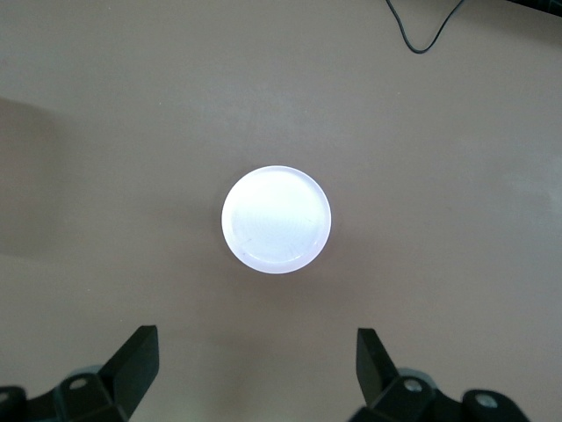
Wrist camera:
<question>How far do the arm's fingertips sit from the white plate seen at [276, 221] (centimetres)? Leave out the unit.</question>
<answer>42.8</answer>
